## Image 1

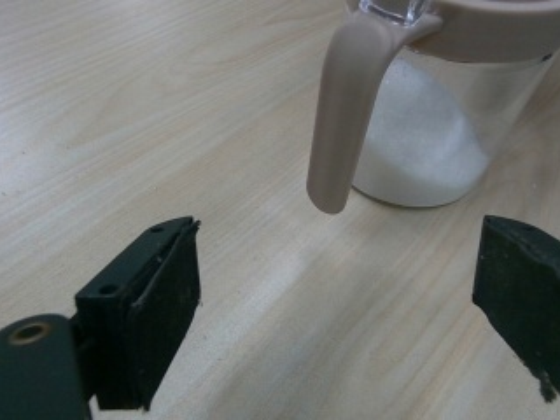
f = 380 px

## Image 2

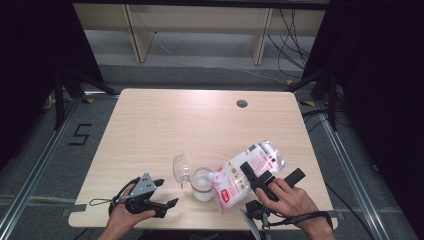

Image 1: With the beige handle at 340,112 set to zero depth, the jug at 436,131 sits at 31 mm.
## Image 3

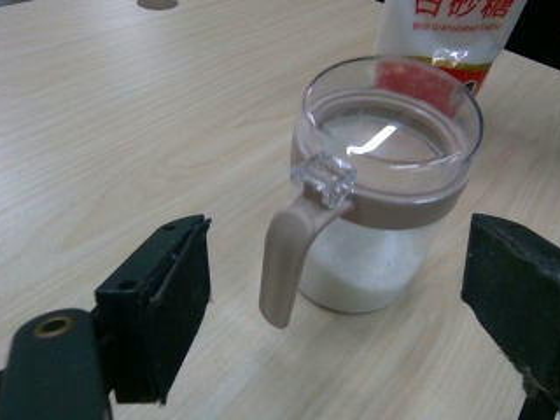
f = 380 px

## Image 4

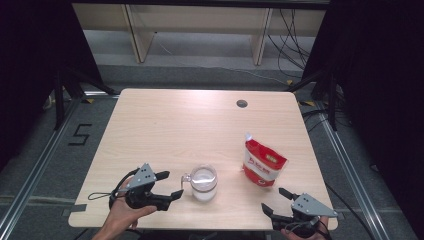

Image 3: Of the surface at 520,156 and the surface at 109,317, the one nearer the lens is the surface at 109,317.
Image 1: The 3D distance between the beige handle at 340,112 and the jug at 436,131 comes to 52 mm.
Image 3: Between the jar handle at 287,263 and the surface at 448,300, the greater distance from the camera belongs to the surface at 448,300.
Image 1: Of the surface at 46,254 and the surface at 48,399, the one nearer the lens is the surface at 48,399.
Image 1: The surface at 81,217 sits 168 mm from the camera.
